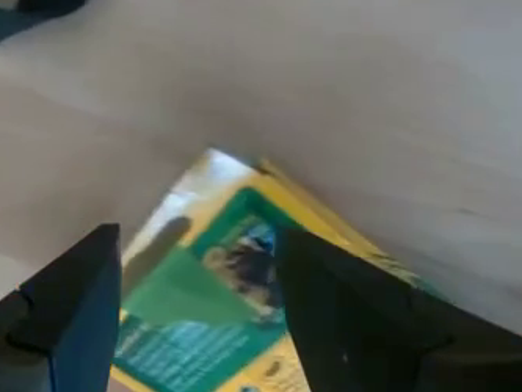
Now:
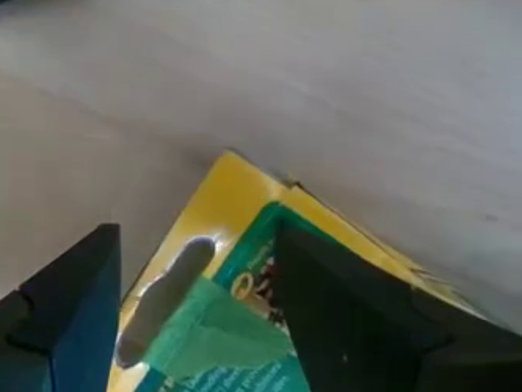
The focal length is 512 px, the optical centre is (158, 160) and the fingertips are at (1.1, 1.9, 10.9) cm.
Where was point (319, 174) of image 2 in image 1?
[293, 167]
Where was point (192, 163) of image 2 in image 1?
[177, 156]
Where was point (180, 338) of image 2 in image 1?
[156, 293]
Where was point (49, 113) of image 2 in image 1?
[57, 119]
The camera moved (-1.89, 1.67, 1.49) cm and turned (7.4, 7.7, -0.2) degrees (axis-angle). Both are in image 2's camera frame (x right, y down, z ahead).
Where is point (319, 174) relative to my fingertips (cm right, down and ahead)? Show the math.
In image 1: (293, 167)
Lens distortion: small
With the camera's turn undone = (293, 167) rotated by (-7.4, -7.7, 0.2) degrees = (222, 233)
Disparity in x = 222 − 319 = -97 px
Pixels from centre = 222 − 158 = 64 px
Depth = (focal length × move right − pixels from centre × move ahead) ÷ disparity = (512 × (-1.89) − 64 × 1.49) ÷ (-97) = (-967.68 − 95.36) ÷ (-97) = -1063.04 ÷ (-97) = 11.0 cm
Right of the camera = (x − centre x) × depth ÷ focal length = (319 − 158) × 11.0 ÷ 512 = 3.5 cm
Down from the camera = (y − centre y) × depth ÷ focal length = (174 − 160) × 11.0 ÷ 512 = 0.3 cm
Offset = (right, down, depth) − fingertips = (3.5, 0.3, 11.0) − (1.1, 1.9, 10.9) = (2.4, -1.6, 0.1) cm
Between the fingers? maybe
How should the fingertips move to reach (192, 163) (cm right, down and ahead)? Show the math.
In image 1: (177, 156)
Lens distortion: small
With the camera's turn undone = (177, 156) rotated by (-7.4, -7.7, 0.2) degrees = (108, 223)
Disparity in x = 108 − 192 = -84 px
Pixels from centre = 108 − 158 = -50 px
Depth = (focal length × move right − pixels from centre × move ahead) ÷ disparity = (512 × (-1.89) − (-50) × 1.49) ÷ (-84) = (-967.68 − (-74.5)) ÷ (-84) = -893.18 ÷ (-84) = 10.6 cm
Right of the camera = (x − centre x) × depth ÷ focal length = (192 − 158) × 10.6 ÷ 512 = 0.7 cm
Down from the camera = (y − centre y) × depth ÷ focal length = (163 − 160) × 10.6 ÷ 512 = 0.1 cm
Offset = (right, down, depth) − fingertips = (0.7, 0.1, 10.6) − (1.1, 1.9, 10.9) = (-0.4, -1.8, -0.3) cm
Between the fingers? maybe
